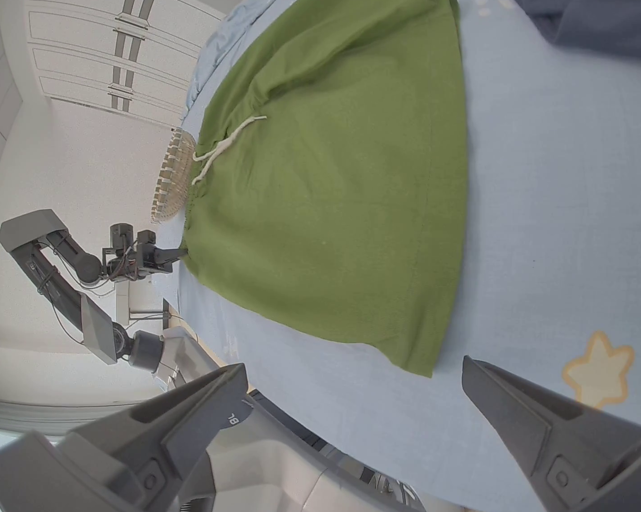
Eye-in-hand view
i need the depth for point 509,246
Answer in inches. Reply in plain English.

The depth is 3.4 inches.

Work out how far point 452,309 is from point 503,309. Answer in inches. Reply in plain English.

My estimate is 1.0 inches.

From where the camera is, is point 506,366 the more distant one compared to point 318,140? Write 1 for yes and 0 for no.

0

For point 268,222 and point 452,309, which is farther from the camera? Reply in plain English.

Point 268,222 is more distant.

Say which is more distant from the camera: point 277,70 or point 503,309. Reply in plain English.

Point 277,70.

